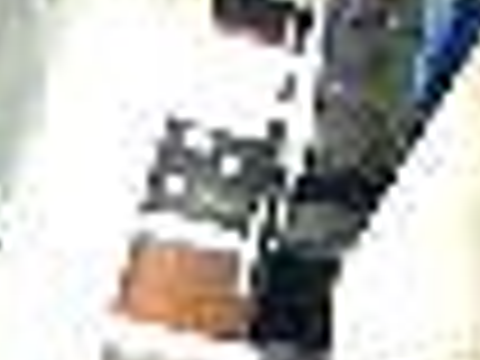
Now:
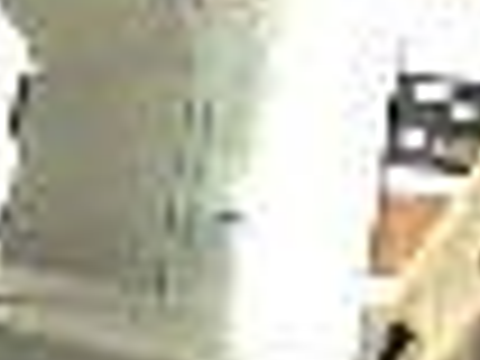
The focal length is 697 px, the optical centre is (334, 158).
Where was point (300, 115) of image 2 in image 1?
[67, 145]
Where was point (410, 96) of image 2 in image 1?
[177, 142]
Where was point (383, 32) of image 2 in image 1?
[160, 76]
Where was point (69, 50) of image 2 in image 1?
out of view
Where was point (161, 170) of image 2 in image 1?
out of view
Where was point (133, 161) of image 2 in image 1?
out of view
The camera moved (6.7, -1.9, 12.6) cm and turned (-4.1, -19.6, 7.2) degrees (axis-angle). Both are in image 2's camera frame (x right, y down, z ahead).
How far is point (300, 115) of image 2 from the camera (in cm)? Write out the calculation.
Match in image 1: (67, 145)
Lens distortion: too large to triangulate
Depth by eye: about 547.0 cm
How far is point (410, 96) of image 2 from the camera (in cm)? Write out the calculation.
Match in image 1: (177, 142)
Lens distortion: small
With the camera's turn undone = (177, 142) rotated by (4.1, 19.6, -7.2) degrees = (414, 97)
Shift in x = 414 - 410 = 4 px, too small to triangulate
Depth by eye: about 554.9 cm
